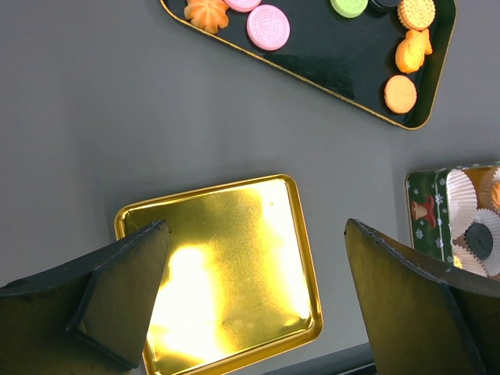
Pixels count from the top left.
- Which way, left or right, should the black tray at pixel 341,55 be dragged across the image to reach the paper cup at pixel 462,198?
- Right.
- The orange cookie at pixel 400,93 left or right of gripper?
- Right.
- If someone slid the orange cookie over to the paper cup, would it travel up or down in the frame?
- Down.
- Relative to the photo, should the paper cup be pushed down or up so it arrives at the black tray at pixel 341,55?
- Up.
